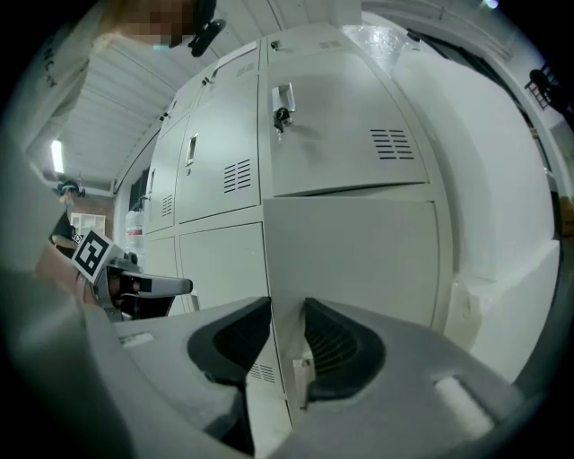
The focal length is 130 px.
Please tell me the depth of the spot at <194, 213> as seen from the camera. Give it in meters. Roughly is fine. roughly 0.30 m
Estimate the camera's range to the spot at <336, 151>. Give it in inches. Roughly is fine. roughly 7 in
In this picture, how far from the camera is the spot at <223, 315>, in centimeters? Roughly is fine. roughly 7 cm
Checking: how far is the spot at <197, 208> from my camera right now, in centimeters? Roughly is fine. roughly 29 cm
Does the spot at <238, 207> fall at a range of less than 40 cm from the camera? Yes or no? yes
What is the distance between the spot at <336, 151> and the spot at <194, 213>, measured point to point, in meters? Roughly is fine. roughly 0.34 m
